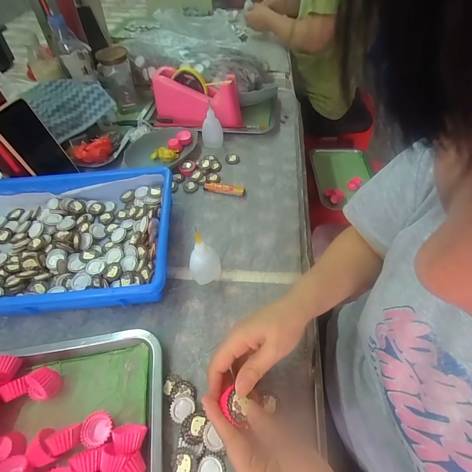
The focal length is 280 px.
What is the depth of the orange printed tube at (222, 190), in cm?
53.4
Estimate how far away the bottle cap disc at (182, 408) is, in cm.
31.2
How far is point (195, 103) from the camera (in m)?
0.601
